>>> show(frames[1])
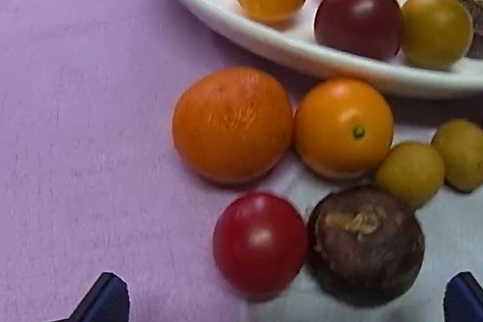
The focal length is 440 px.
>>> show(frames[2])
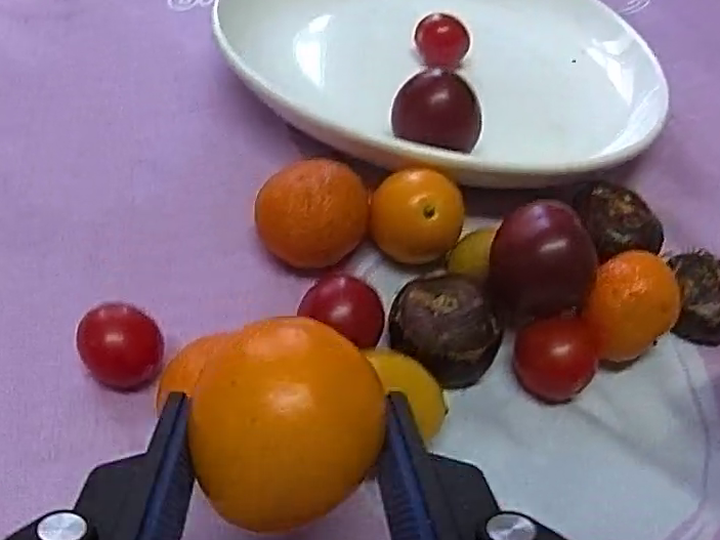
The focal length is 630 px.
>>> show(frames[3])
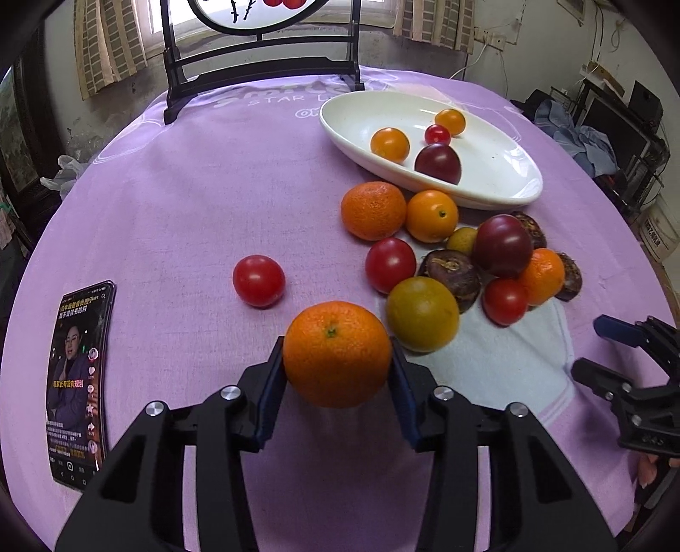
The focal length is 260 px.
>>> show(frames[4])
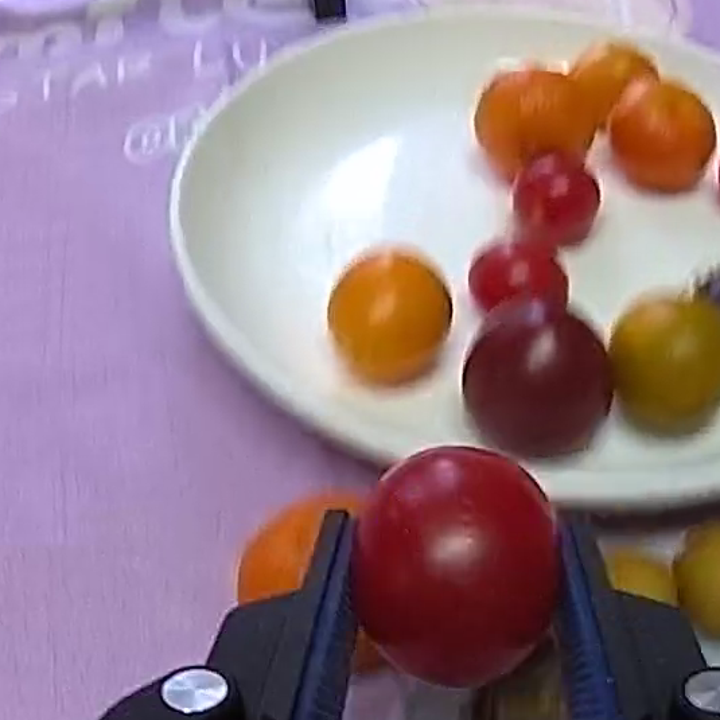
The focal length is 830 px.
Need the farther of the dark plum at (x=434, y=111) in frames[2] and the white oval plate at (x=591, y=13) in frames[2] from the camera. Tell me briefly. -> The white oval plate sits farther back.
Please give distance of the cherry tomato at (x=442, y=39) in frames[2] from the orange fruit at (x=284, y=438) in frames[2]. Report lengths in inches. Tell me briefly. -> About 11.1 inches.
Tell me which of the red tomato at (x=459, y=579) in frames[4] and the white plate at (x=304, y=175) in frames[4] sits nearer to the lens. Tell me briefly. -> Looks like the red tomato.
